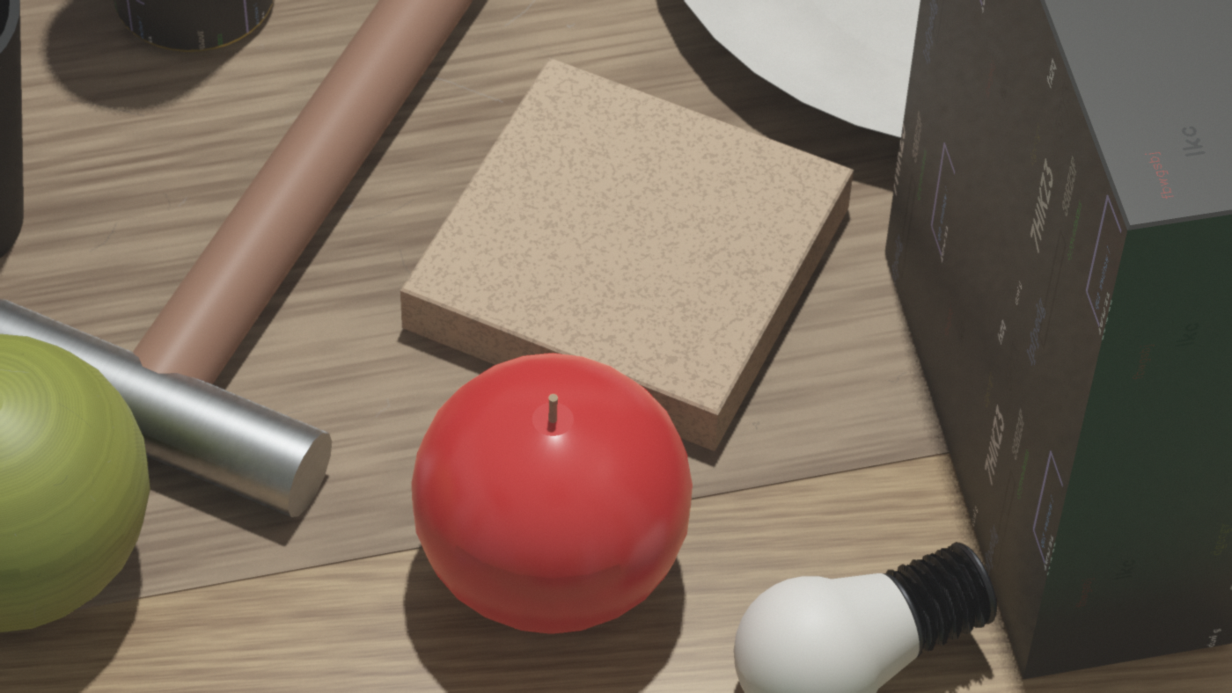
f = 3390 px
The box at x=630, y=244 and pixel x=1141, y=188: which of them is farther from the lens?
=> the box at x=630, y=244
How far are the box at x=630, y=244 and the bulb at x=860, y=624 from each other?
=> 15.9 centimetres
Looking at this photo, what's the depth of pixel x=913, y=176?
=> 100.6 centimetres
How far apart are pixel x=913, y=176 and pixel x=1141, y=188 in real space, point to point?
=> 20.1 centimetres
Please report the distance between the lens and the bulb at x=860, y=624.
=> 93.5 centimetres
